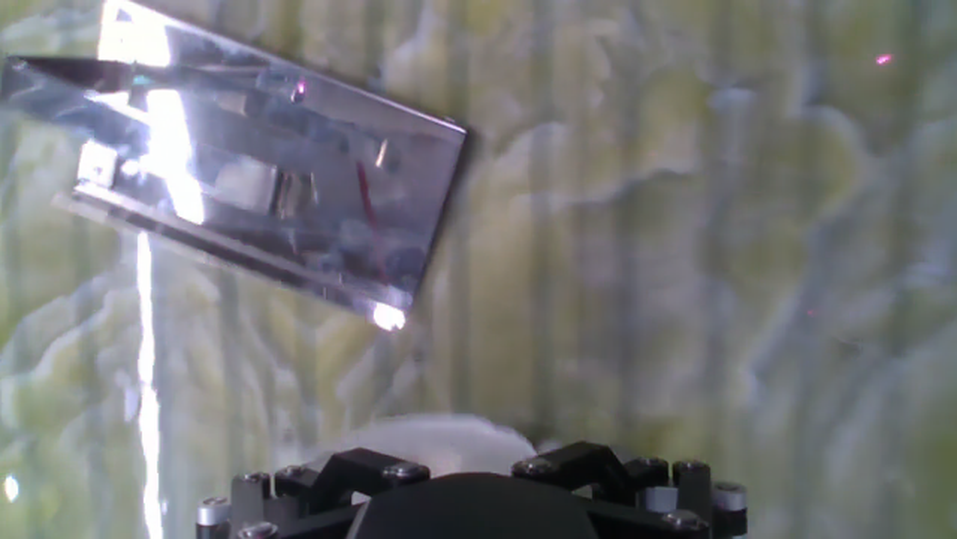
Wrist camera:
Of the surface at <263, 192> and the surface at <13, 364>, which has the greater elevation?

surface at <263, 192>

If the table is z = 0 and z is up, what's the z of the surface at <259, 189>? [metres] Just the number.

0.085

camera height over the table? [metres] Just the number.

0.322

